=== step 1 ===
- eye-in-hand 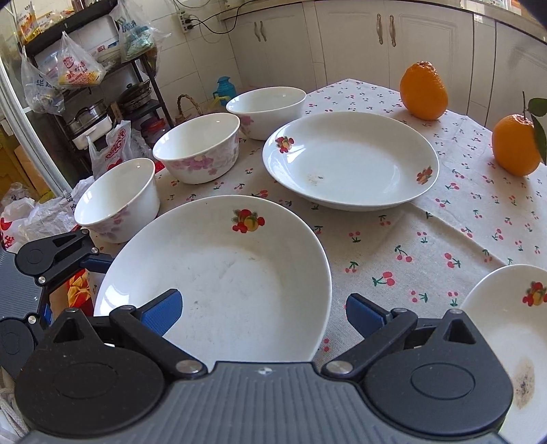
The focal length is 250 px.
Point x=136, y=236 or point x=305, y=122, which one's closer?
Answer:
point x=136, y=236
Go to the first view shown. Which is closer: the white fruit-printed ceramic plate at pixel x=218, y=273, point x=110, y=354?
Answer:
point x=110, y=354
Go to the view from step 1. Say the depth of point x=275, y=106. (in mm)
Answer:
approx. 343 mm
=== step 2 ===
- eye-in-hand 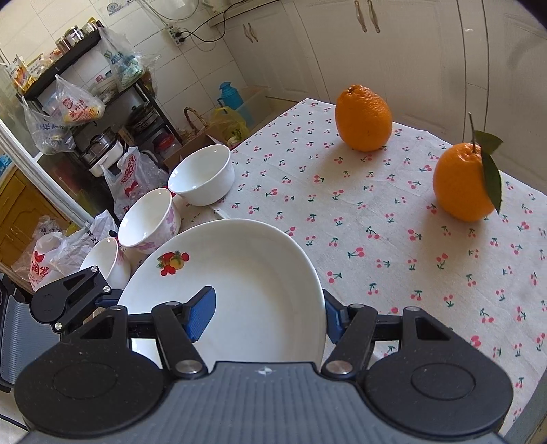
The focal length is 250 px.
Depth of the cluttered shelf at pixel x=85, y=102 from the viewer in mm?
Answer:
approx. 910 mm
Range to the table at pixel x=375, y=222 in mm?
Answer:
approx. 260 mm
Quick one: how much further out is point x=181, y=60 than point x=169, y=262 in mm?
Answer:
approx. 1193 mm
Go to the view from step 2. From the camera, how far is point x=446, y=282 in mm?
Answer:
approx. 192 mm
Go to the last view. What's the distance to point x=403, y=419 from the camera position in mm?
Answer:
approx. 36 mm
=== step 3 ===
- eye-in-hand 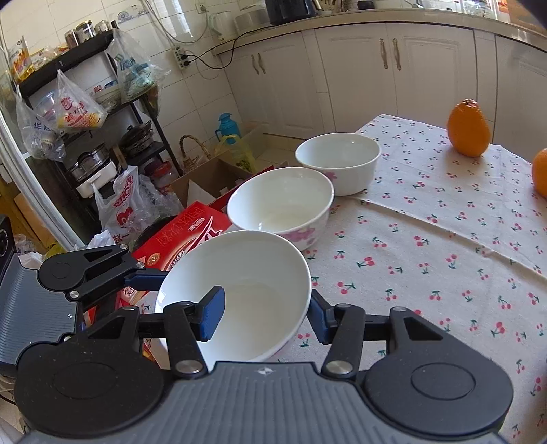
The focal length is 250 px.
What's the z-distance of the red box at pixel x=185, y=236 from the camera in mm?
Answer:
approx. 585 mm
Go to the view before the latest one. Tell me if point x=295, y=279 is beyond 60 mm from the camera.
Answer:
yes
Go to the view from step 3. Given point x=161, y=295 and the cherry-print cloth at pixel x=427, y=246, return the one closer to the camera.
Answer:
point x=161, y=295
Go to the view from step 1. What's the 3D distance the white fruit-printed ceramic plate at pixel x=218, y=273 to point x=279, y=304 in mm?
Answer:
approx. 58 mm
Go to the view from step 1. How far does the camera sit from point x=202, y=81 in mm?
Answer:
approx. 1538 mm
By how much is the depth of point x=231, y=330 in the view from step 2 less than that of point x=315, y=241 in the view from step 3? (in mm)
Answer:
101 mm
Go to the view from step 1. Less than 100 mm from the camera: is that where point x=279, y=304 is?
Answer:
no
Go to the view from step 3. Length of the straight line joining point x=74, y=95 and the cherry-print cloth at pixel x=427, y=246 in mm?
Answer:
approx. 1281 mm
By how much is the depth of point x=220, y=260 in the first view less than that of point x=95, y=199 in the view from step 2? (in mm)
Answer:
1076 mm
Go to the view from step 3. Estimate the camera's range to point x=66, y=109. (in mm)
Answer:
approx. 752 mm
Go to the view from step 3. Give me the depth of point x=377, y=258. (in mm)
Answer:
approx. 235 mm
